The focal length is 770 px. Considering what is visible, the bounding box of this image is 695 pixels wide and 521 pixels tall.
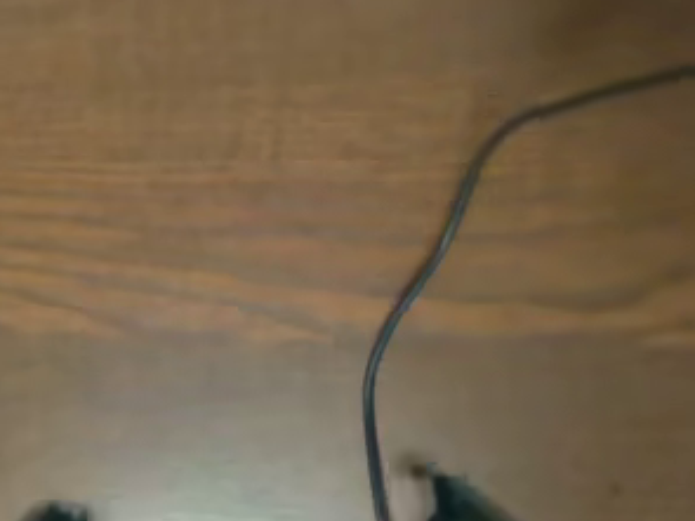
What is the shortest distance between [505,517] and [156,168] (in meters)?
0.238

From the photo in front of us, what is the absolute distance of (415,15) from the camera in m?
0.385

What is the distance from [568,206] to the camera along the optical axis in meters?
0.374

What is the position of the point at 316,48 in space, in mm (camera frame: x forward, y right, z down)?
(386, -16, -105)

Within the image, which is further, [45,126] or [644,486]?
[45,126]

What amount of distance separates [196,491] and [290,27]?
0.778 feet

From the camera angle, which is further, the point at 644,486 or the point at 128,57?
the point at 128,57

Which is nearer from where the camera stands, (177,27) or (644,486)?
(644,486)

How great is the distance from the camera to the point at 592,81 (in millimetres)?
378

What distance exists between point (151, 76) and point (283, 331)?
148mm

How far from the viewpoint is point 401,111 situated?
38.1 cm

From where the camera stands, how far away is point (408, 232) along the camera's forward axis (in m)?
0.376

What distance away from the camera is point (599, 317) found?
0.369 metres

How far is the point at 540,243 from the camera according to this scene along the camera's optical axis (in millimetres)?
373

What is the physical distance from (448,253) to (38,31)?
0.804 ft

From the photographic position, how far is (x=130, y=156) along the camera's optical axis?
15.22 inches

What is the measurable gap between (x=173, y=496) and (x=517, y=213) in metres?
0.216

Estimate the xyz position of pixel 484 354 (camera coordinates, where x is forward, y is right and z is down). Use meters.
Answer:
(0.370, 0.062, 0.044)

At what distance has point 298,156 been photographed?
0.382 metres

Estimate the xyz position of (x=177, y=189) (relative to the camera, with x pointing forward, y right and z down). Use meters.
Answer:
(0.384, -0.087, -0.036)

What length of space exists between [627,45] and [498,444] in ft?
0.636
